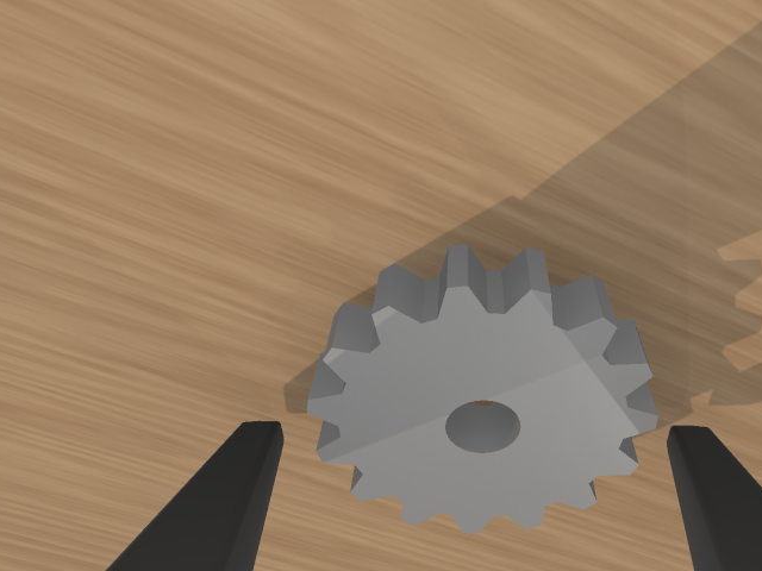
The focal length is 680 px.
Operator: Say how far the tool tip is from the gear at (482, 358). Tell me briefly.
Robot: About 2.6 cm from the gear at (482, 358).
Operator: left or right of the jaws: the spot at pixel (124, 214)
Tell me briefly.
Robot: The spot at pixel (124, 214)? left.
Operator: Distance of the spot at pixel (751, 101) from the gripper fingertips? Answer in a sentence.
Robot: The spot at pixel (751, 101) is 7.5 cm away.
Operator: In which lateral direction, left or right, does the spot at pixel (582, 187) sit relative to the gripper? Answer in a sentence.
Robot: It's right for the spot at pixel (582, 187).
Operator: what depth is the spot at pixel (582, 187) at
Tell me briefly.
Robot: 10.6 cm from the camera.
